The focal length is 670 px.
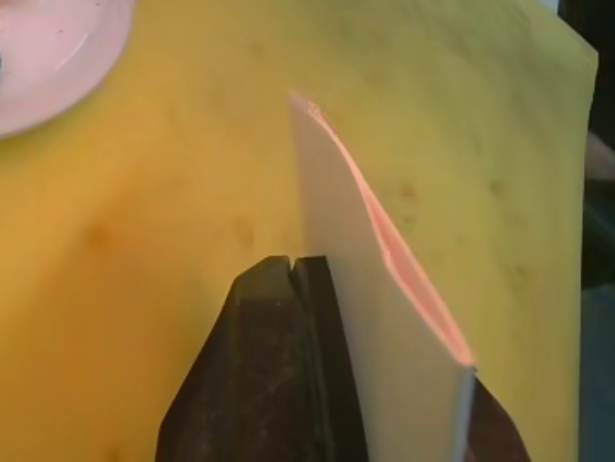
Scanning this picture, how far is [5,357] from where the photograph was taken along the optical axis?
90 millimetres

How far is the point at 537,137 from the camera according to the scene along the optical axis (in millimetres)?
274

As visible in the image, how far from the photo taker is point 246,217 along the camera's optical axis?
13.5 cm

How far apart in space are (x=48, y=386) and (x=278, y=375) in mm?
42

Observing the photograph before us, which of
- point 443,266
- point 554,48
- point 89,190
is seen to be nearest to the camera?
point 89,190

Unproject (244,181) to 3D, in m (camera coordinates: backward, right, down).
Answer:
(-0.139, -0.013, -0.010)

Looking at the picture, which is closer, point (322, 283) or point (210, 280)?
point (322, 283)

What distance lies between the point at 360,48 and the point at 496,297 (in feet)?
0.274

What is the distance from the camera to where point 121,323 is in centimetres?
10.3

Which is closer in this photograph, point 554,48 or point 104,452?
point 104,452

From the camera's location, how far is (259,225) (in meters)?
0.136

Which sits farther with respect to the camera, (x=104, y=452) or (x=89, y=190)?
(x=89, y=190)

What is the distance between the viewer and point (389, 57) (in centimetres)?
21.6

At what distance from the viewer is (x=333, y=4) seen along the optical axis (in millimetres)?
208

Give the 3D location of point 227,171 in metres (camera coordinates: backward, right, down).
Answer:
(-0.138, -0.016, -0.012)

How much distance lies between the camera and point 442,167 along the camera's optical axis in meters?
0.205

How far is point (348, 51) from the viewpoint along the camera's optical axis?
199 millimetres

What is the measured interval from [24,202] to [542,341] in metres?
0.159

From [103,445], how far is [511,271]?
0.488ft

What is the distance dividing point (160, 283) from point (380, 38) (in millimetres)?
136

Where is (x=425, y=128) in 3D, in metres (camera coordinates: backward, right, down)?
(-0.209, 0.036, -0.031)

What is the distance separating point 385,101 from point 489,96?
0.251 ft

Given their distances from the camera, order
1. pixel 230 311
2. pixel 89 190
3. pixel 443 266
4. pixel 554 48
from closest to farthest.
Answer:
pixel 230 311 → pixel 89 190 → pixel 443 266 → pixel 554 48
